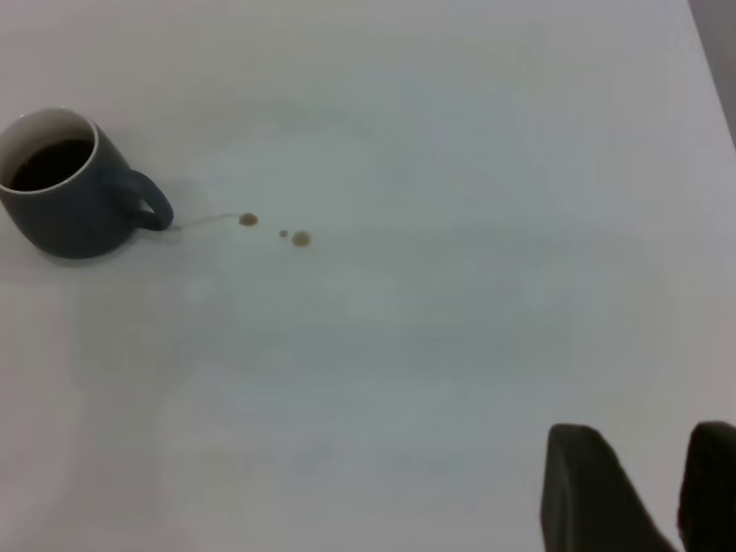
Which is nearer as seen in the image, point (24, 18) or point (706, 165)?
point (706, 165)

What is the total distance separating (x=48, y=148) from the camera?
0.531 metres

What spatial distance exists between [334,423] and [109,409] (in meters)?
0.159

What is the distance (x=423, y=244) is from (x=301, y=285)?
0.104 meters

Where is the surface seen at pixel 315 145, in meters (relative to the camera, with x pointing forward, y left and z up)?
(0.617, 0.041, 0.121)

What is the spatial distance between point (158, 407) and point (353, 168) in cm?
25.5

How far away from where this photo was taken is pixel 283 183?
59.7cm

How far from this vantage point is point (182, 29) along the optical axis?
694 millimetres

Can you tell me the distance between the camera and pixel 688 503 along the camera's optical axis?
12.7 cm

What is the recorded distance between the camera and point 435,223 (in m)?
0.573

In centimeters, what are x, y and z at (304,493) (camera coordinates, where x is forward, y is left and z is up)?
(46.5, 3.8, -14.1)

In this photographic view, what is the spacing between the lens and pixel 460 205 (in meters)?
0.582

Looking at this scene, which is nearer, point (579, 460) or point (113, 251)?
point (579, 460)

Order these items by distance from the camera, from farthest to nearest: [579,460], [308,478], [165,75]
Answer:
[165,75] > [308,478] > [579,460]

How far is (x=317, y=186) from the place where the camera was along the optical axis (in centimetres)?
59.5

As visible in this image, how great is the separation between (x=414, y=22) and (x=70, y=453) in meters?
0.498

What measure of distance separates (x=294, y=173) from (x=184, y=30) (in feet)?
0.700

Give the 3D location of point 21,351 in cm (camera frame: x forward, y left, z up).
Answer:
(52.2, 25.2, -5.1)

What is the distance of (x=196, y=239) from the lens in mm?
569

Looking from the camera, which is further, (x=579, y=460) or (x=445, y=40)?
(x=445, y=40)

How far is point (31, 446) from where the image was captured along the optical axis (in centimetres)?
48.5

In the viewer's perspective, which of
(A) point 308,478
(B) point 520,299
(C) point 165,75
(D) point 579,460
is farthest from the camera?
(C) point 165,75

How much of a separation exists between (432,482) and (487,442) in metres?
0.047
